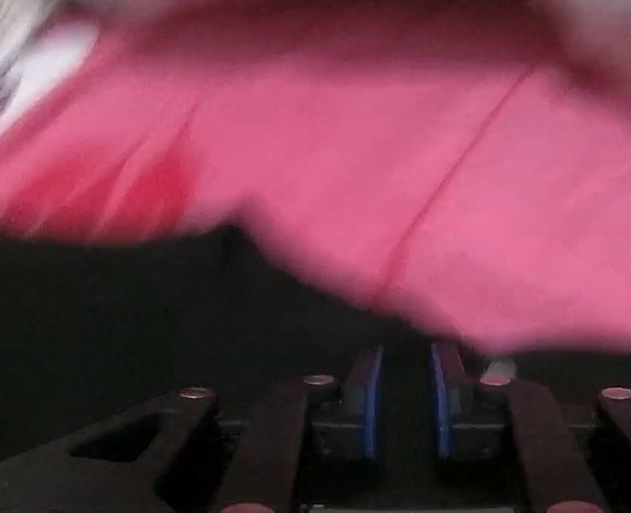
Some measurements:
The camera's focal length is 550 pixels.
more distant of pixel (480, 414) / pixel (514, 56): pixel (514, 56)
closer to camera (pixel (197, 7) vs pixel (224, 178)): pixel (224, 178)
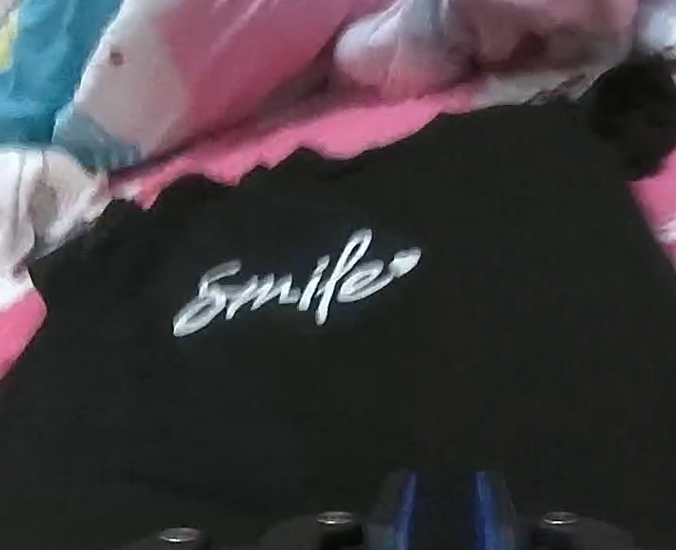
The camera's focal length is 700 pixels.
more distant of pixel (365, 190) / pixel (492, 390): pixel (365, 190)
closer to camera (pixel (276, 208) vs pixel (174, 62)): pixel (276, 208)
